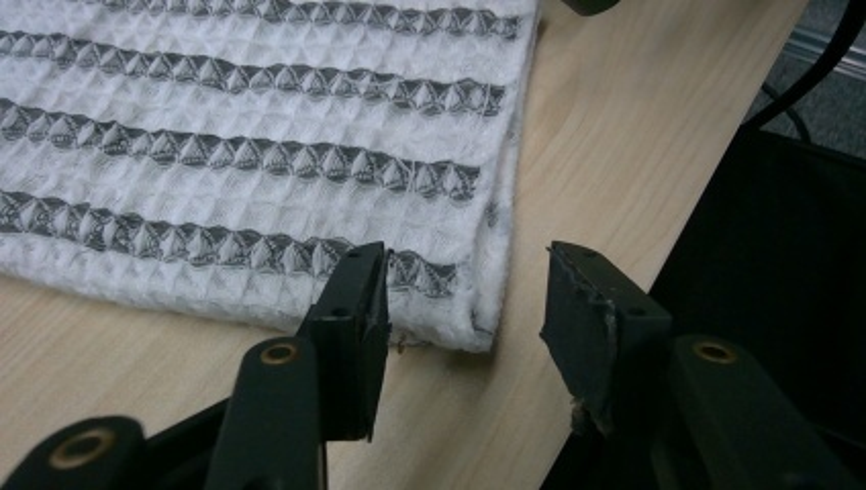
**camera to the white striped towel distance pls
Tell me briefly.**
That's 147 millimeters.

